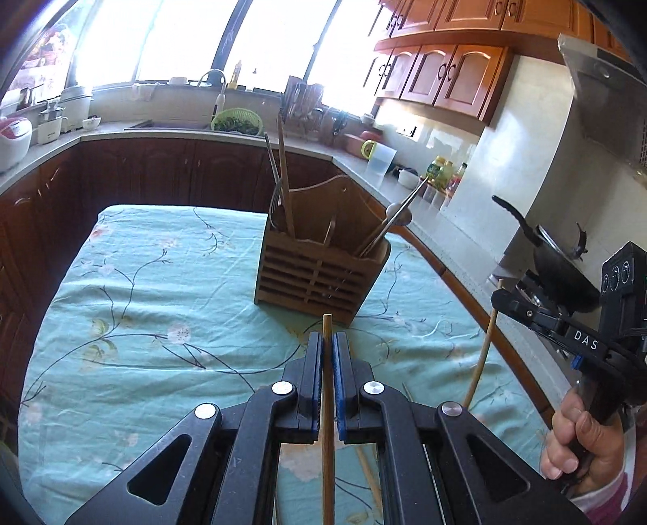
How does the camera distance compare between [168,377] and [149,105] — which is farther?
[149,105]

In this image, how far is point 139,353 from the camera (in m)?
0.206

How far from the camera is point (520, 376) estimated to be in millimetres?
355

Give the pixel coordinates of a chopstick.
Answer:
(327, 404)

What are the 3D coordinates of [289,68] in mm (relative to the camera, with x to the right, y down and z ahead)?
(-256, -1438, 1413)

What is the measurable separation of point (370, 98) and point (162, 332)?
7.094 ft

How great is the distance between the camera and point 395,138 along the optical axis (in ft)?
5.339

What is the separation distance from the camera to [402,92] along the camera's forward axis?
1129mm

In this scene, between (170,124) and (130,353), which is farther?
(170,124)

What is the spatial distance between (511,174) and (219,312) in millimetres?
974

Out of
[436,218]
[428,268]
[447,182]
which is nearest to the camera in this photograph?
[428,268]

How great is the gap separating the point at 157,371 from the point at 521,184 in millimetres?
1045

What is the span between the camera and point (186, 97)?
1.184 meters

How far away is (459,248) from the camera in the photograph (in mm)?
686

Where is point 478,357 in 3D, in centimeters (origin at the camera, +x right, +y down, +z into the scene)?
(28.4, 17.2, 36.9)

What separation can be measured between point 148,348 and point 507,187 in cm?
105.0

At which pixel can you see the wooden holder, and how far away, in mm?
[319,265], 296 mm

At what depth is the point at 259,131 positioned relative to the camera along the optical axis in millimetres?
1274

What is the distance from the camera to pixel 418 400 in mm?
272
